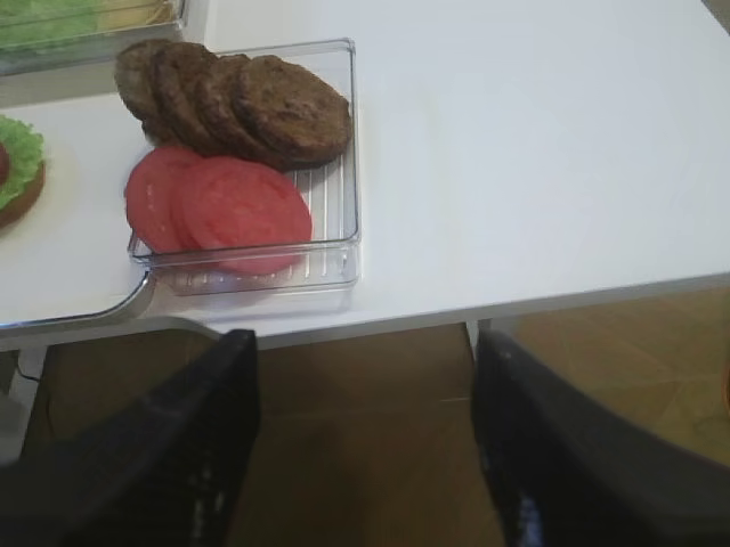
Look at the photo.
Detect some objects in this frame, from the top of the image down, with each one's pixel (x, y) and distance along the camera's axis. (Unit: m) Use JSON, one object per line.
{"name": "clear plastic tray", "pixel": [34, 37], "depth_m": 0.470}
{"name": "brown burger patty", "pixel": [132, 66], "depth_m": 0.352}
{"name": "brown burger patty", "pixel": [177, 68], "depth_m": 0.369}
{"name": "brown burger patty", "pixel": [213, 96], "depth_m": 0.367}
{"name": "brown burger patty", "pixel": [294, 112], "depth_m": 0.391}
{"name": "green lettuce", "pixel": [24, 147], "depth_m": 0.418}
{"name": "red tomato slice", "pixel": [147, 192], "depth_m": 0.332}
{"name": "red tomato slice", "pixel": [224, 202], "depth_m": 0.344}
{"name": "brown burger patty", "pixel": [21, 204], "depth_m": 0.400}
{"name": "white cutting board", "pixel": [67, 256], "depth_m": 0.381}
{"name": "clear plastic tray", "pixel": [330, 261], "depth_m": 0.362}

